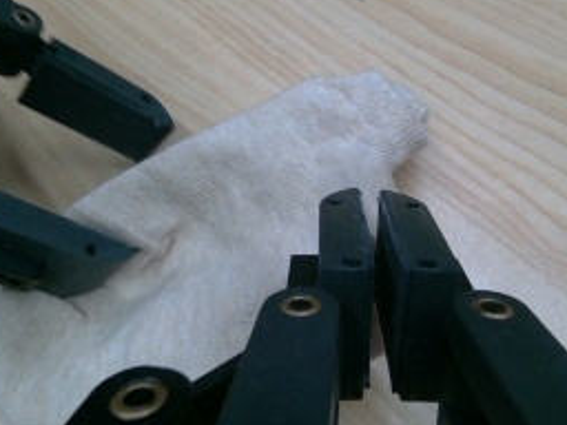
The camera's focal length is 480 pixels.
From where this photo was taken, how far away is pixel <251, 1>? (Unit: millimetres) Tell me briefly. Around 216 mm.
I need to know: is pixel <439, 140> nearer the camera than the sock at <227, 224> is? no
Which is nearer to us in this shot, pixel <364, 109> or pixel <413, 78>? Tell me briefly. It looks like pixel <364, 109> is nearer.
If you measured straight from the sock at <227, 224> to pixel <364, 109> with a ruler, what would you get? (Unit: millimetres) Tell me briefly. Roughly 48 mm.
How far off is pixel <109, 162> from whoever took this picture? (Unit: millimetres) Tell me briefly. Pixel <109, 162> sits about 170 mm away.
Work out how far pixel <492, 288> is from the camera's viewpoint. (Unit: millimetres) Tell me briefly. 127 mm, roughly.
